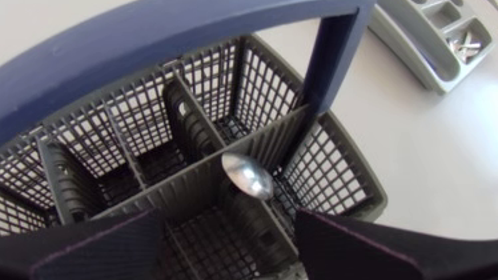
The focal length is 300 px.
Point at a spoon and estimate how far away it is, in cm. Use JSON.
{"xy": [249, 175], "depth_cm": 15.8}
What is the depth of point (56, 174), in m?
0.165
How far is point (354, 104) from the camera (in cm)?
32.0
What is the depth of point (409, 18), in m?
0.368
